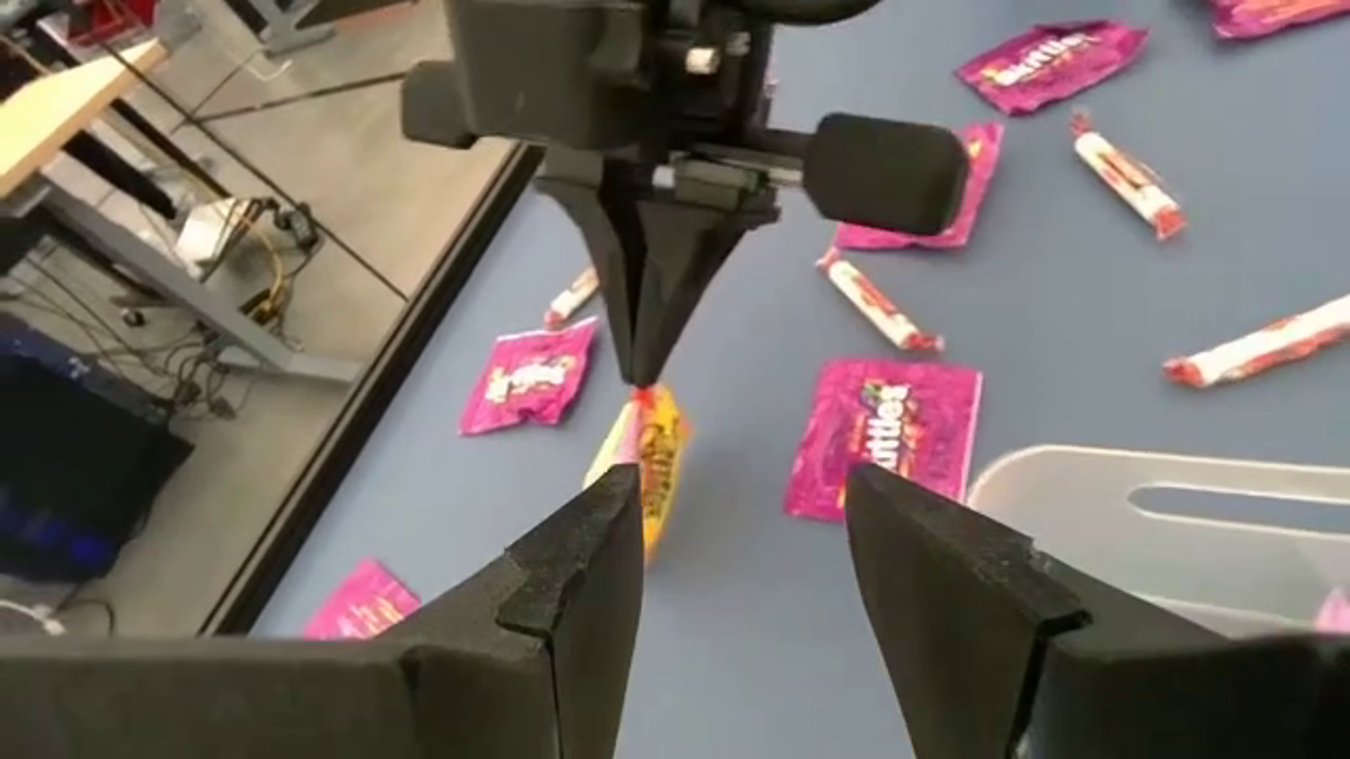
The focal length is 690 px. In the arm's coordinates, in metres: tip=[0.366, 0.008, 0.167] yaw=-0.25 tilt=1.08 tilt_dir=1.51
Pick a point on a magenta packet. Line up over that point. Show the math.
Magenta packet: at (893, 407)
Where the gripper would land: (881, 745)
Gap right in the picture: about 0.030 m
Gap up in the picture: about 0.133 m
Picture right, in the arm's axes = (cos(yaw), sin(yaw)) = (cos(-0.25), sin(-0.25)) = (0.969, -0.247)
Picture up, in the arm's axes = (-sin(yaw), cos(yaw)) = (0.247, 0.969)
Move = gap right * picture right + gap up * picture up = 0.030 * (0.969, -0.247) + 0.133 * (0.247, 0.969) = (0.062, 0.121) m
Goal = tip + move = (0.366, 0.008) + (0.062, 0.121) = (0.428, 0.129) m
Distance to move = sqrt(0.062^2 + 0.121^2) = 0.136 m
Lined up before moving (within 0.02 m)? 0.136 >= 0.02, so no
